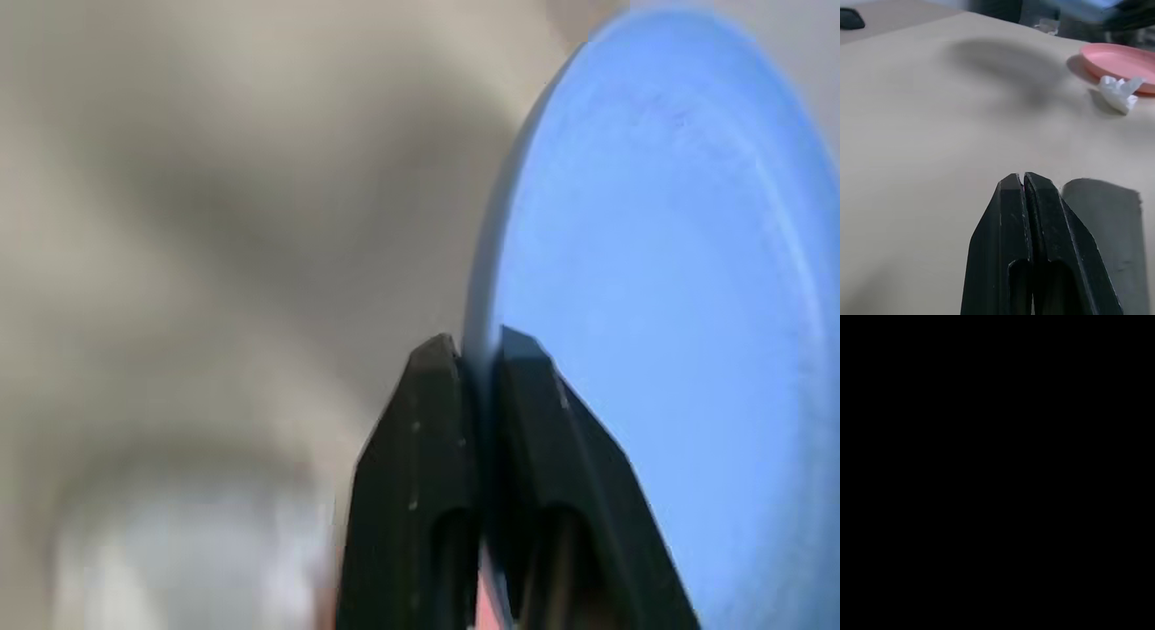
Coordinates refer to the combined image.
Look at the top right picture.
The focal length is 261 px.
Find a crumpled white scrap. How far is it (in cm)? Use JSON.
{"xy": [1119, 92], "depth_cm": 35.9}
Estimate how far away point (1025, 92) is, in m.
0.360
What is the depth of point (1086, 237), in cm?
6.6
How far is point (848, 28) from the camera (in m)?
0.473
